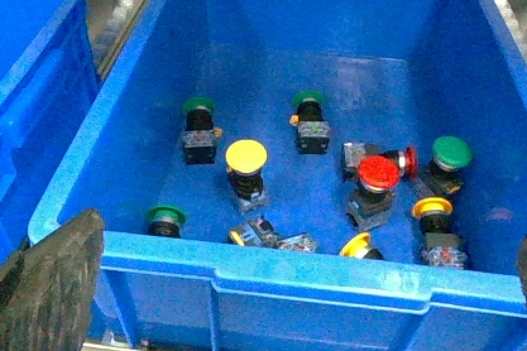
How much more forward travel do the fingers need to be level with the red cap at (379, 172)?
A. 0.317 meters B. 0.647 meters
A
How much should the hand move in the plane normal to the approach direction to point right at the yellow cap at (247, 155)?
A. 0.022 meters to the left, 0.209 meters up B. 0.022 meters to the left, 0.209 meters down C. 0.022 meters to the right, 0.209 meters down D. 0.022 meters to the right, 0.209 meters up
B
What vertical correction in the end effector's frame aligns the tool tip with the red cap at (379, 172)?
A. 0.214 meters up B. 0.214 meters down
B
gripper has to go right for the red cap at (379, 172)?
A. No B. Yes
B
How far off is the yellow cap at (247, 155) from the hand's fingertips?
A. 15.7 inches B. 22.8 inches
A
